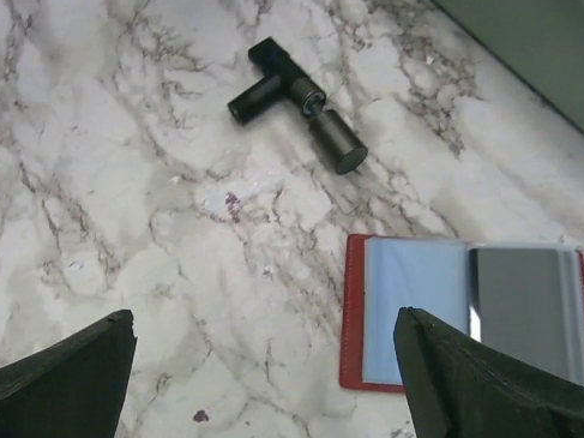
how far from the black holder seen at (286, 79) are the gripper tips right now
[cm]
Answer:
Looks like 24.9 centimetres.
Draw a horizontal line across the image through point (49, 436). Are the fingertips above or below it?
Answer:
In the image, the fingertips are above point (49, 436).
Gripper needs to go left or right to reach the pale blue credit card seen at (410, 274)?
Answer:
Confirmed: right.
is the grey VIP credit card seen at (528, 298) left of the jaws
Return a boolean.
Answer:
False
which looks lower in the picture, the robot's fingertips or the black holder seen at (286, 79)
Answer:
The robot's fingertips are lower in the picture.
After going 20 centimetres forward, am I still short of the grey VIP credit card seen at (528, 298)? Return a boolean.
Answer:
False
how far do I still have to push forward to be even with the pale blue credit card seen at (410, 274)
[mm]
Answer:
About 111 millimetres along the axis.
